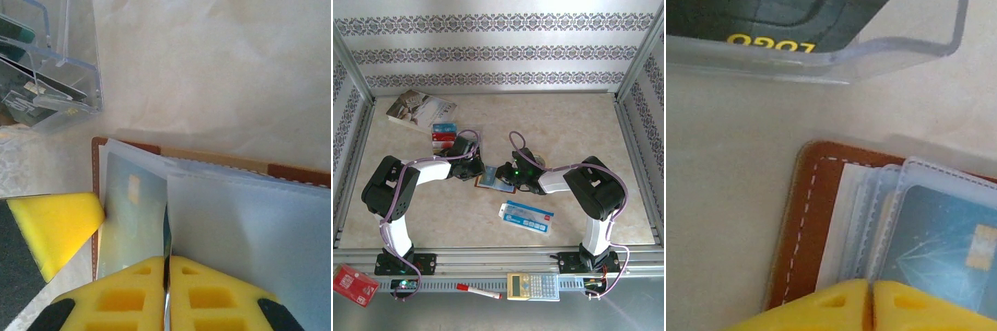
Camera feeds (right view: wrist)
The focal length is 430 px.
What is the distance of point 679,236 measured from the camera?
82 mm

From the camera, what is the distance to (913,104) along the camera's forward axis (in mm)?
101

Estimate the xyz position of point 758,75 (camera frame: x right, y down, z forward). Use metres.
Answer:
(-0.014, -0.017, 0.082)

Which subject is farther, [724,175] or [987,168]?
[987,168]

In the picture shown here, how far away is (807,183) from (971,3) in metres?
0.061

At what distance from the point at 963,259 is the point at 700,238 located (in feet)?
0.201

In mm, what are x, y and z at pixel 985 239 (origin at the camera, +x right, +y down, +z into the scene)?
(39, 19, 106)

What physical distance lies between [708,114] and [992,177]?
0.258ft

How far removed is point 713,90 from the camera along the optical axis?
79 millimetres

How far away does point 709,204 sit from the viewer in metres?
0.083

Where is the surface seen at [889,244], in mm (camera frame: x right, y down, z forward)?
(13, 17, 96)

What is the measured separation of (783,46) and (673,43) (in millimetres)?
18

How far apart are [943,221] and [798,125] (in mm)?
41

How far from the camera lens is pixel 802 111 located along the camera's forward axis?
8.8 cm

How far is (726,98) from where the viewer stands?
81mm

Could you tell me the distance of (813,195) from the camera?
8.8cm

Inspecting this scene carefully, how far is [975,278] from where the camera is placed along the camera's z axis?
107 millimetres

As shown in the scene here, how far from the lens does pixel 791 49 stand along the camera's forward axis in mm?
77

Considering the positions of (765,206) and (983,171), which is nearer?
(765,206)

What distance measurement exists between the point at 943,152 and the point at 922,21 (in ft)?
0.108

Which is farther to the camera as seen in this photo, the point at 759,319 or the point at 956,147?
the point at 956,147
